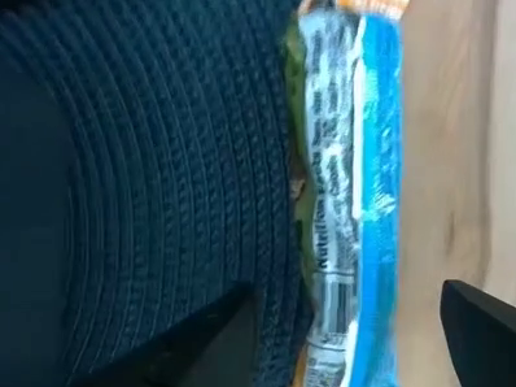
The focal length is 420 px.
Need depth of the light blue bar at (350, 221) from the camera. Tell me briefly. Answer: It's roughly 0.105 metres from the lens.
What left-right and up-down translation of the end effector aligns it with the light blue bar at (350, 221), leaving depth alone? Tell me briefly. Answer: 0.003 metres to the left and 0.021 metres up, roughly.
